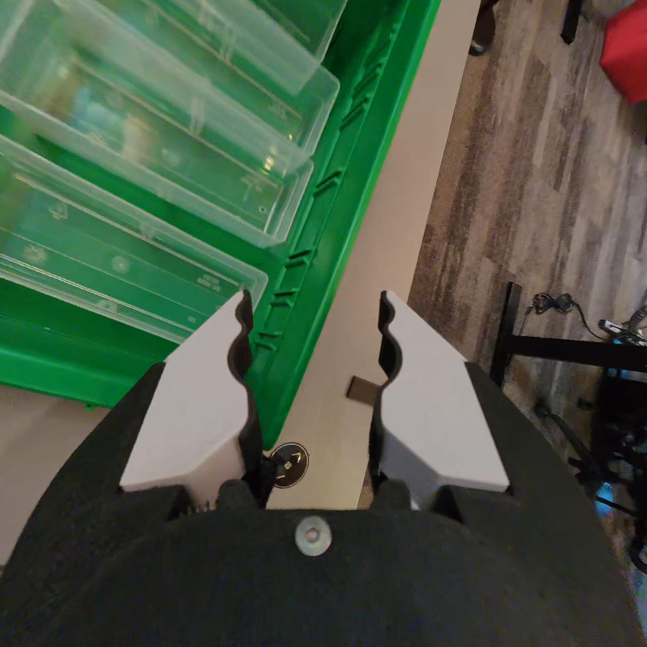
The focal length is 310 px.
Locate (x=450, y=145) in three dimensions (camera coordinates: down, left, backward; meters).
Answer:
(-0.697, -0.491, -1.216)

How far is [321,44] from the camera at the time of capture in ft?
0.663

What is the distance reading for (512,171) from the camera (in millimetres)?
1408

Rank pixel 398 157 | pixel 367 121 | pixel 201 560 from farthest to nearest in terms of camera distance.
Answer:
pixel 398 157 > pixel 367 121 > pixel 201 560

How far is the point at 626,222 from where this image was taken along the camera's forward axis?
1955mm

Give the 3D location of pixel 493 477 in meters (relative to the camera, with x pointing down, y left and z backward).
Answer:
(0.031, -0.034, -0.063)

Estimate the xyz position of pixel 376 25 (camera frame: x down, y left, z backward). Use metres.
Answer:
(-0.197, -0.034, -0.204)

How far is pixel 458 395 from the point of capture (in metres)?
0.081

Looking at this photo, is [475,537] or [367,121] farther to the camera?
[367,121]

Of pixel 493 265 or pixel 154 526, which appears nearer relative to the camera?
pixel 154 526

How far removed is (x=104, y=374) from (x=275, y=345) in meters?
0.081

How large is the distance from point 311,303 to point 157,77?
156mm

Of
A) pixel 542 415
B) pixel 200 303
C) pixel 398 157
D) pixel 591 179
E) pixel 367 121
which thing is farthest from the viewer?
pixel 591 179

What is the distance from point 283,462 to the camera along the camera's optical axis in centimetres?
23.5

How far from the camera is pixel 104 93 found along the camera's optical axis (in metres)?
0.169

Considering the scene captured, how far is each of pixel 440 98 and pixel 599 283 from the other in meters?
2.137

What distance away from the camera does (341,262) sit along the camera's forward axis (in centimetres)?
13.5

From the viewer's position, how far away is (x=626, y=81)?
1746 mm

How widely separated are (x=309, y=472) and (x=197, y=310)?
0.153 m

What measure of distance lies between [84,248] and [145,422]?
0.153m

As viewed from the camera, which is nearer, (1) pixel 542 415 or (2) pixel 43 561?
(2) pixel 43 561

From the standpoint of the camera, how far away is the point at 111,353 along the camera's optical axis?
0.583 ft

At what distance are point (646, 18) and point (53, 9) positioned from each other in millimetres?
2624
